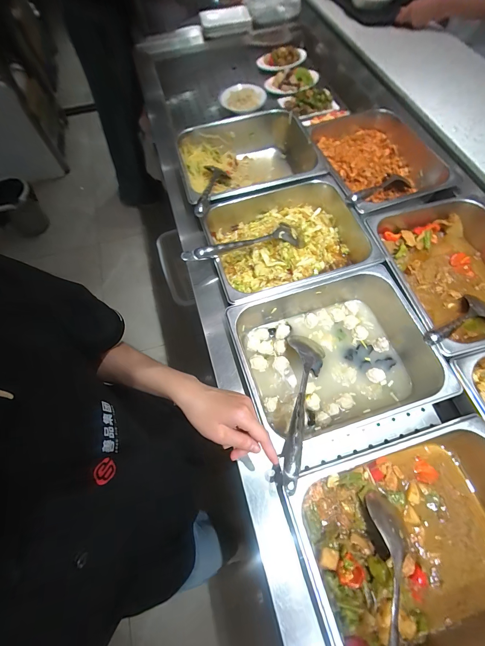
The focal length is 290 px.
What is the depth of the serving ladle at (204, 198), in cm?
66.1
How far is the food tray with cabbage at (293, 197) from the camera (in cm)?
64.0
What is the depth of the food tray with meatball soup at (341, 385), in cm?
53.1
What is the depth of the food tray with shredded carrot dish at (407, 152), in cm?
74.2
